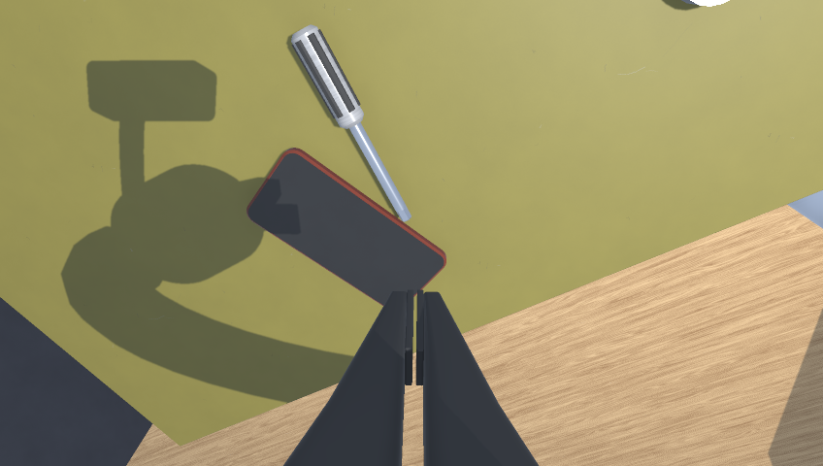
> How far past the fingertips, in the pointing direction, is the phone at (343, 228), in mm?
221 millimetres
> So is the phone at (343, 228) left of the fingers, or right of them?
left
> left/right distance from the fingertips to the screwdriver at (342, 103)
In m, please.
0.052 metres left
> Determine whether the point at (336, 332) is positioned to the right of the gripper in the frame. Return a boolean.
false
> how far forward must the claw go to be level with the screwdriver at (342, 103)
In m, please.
0.209 metres
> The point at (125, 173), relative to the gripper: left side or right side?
left
